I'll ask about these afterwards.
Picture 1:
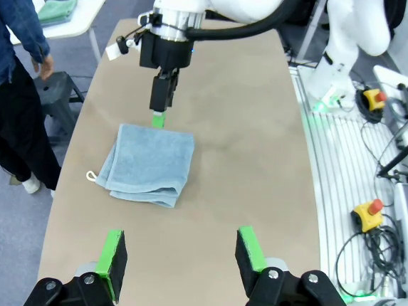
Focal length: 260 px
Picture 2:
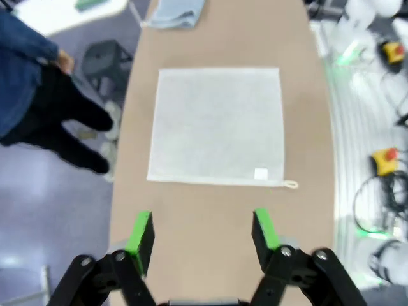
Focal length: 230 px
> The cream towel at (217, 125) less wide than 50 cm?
Yes
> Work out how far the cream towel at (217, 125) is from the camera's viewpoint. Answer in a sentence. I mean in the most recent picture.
Its depth is about 60.9 cm.
